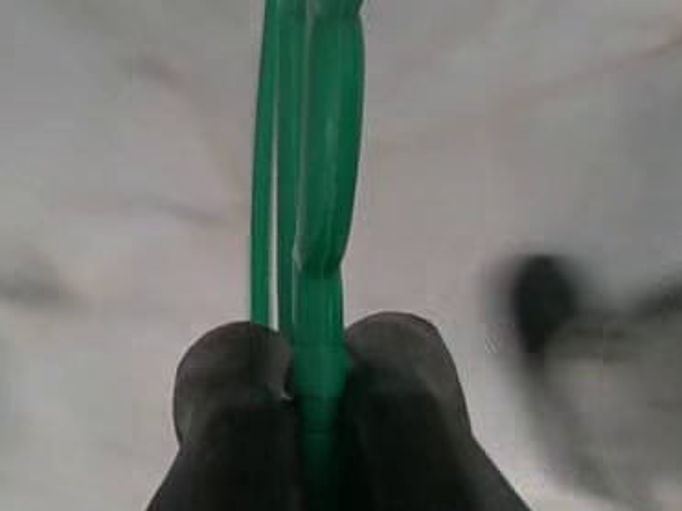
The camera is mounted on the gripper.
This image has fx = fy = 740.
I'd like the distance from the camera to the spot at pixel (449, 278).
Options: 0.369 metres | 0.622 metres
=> 0.622 metres
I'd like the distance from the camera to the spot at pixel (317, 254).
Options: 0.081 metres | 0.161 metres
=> 0.081 metres
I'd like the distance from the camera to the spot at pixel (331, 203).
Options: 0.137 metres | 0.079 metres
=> 0.079 metres
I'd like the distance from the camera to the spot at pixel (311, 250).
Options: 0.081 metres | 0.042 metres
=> 0.081 metres
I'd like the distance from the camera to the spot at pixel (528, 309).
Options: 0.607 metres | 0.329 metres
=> 0.607 metres
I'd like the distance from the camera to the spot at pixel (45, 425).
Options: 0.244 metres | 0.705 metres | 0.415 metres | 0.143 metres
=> 0.705 metres
